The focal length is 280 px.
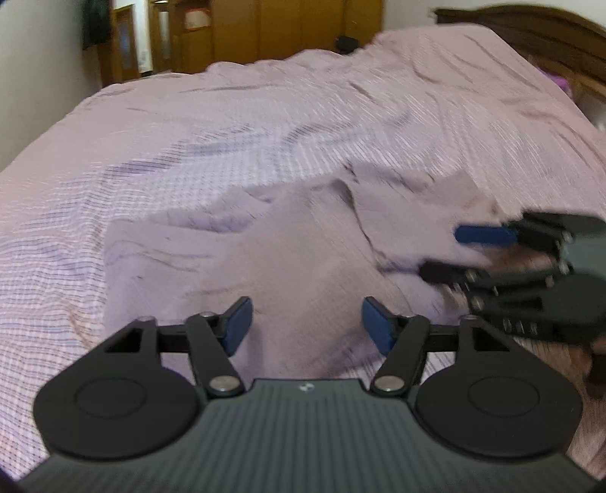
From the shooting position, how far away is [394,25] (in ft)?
7.318

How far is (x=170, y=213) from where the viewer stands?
0.278 m

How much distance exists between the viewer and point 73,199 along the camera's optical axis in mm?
305

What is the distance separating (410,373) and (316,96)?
73.1 cm

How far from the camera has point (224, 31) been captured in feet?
6.627

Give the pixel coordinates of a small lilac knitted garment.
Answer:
(288, 265)

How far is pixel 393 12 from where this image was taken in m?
2.165

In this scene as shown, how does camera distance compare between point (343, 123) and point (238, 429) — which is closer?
point (238, 429)

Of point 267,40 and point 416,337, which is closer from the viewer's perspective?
point 416,337

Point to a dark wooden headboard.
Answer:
[530,34]

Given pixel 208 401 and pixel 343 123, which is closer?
pixel 208 401

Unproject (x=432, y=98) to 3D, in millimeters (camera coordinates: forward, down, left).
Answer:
(607, -368, -319)

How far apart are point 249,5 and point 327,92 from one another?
7.356ft

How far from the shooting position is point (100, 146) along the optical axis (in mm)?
444

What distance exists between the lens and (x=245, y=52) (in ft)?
7.273

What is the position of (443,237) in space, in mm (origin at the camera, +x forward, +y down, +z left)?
(270, -7, -140)

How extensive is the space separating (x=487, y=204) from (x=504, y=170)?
0.701 feet

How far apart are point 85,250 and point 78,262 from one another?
0.018 meters

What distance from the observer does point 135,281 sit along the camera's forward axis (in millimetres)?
212
